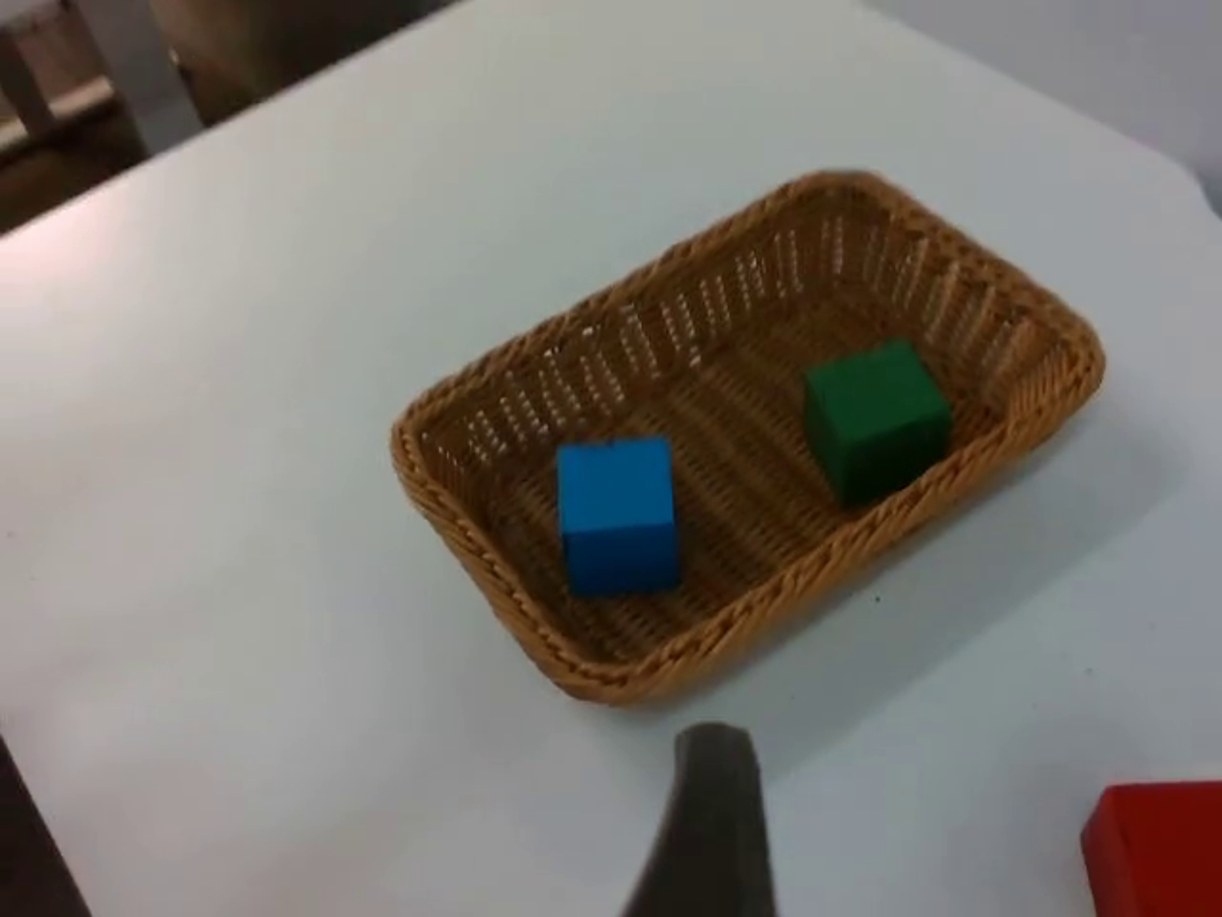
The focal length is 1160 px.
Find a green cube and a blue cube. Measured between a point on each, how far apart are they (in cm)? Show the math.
Green cube: at (875, 411), depth ≈ 52.2 cm
Blue cube: at (617, 495), depth ≈ 50.7 cm
Gap in the image plane ≈ 12.1 cm
Depth gap = 52.2 - 50.7 = 1.5 cm
Total distance = √(gap in the image plane² + depth gap²) = √(12.1² + 1.5²) = 12.2 cm
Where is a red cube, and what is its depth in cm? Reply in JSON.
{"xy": [1152, 835], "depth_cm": 40.7}
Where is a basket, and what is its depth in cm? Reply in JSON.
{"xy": [690, 352], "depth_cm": 61.1}
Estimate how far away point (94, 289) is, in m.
0.722
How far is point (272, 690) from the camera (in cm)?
53.4
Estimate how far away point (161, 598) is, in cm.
57.2
